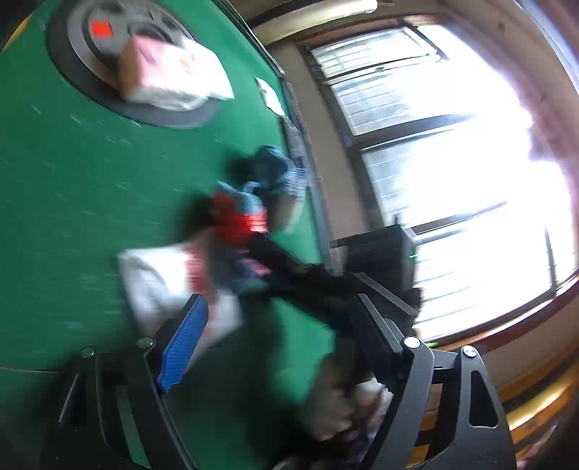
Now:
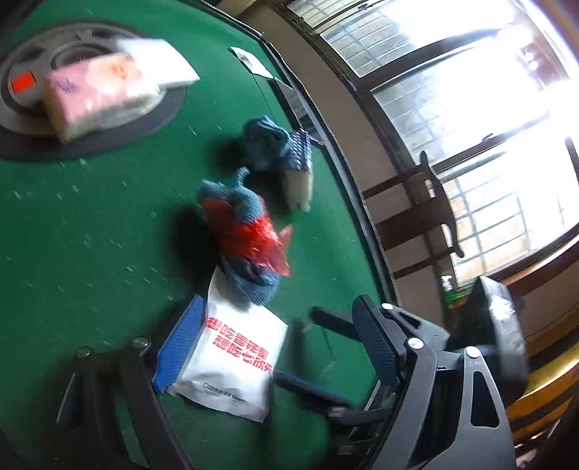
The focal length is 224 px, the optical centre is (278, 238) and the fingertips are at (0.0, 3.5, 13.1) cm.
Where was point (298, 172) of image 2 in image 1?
[290, 199]
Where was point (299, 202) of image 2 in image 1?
[286, 224]
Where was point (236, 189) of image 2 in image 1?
[246, 193]
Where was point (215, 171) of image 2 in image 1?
[228, 177]
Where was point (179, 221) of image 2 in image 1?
[193, 206]
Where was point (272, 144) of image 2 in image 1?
[274, 170]
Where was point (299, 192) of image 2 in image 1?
[288, 215]
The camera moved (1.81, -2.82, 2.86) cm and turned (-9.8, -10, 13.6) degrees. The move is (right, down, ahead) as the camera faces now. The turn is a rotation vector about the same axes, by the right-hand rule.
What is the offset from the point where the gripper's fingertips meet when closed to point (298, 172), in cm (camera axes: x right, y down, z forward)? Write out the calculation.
In image 1: (290, 199)
Lens distortion: small
Without the rotation = (290, 199) rotated by (9.8, 10, -13.6) degrees = (316, 150)
Disparity in y = 150 - 172 = -22 px
Pixels from centre = 150 - 238 = -88 px
Depth = (focal length * move down - pixels from centre * move ahead) / disparity = (224 * (-2.82) - (-88) * 2.86) / (-22) = (-631.68 - (-251.68)) / (-22) = -380 / (-22) = 17.3 cm
Right of the camera ≈ 1.7 cm
Down from the camera ≈ -5.2 cm
Offset = (right, down, depth) - fingertips = (1.7, -5.2, 17.3) - (0.0, 3.5, 13.1) = (1.7, -8.7, 4.2) cm
Would the fingertips close on that exact spot? no
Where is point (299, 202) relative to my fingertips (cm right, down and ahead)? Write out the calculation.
In image 1: (286, 224)
Lens distortion: small
Without the rotation = (286, 224) rotated by (9.8, 10, -13.6) degrees = (318, 178)
Disparity in y = 178 - 202 = -24 px
Pixels from centre = 178 - 238 = -60 px
Depth = (focal length * move down - pixels from centre * move ahead) / disparity = (224 * (-2.82) - (-60) * 2.86) / (-24) = (-631.68 - (-171.6)) / (-24) = -460.08 / (-24) = 19.2 cm
Right of the camera = (x - centre x) * depth / focal length = (299 - 278) * 19.2 / 224 = 1.8 cm
Down from the camera = (y - centre y) * depth / focal length = (202 - 238) * 19.2 / 224 = -3.1 cm
Offset = (right, down, depth) - fingertips = (1.8, -3.1, 19.2) - (0.0, 3.5, 13.1) = (1.8, -6.6, 6.1) cm
Would the fingertips close on that exact spot? no
